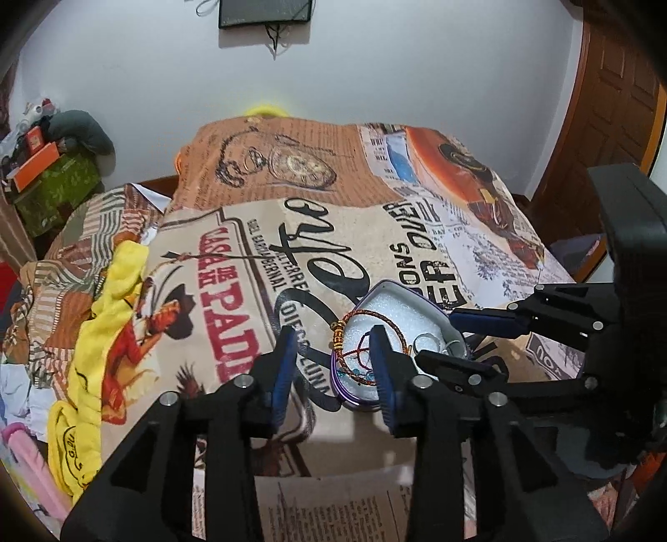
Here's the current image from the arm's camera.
Of the two, pixel (x=457, y=149) and pixel (x=468, y=128), which one is farther back? Pixel (x=468, y=128)
Work out how far the newspaper-print cloth at (x=250, y=259) is from the camera's viewpoint. [mm]
If it isn't there, say "n/a". 254 millimeters
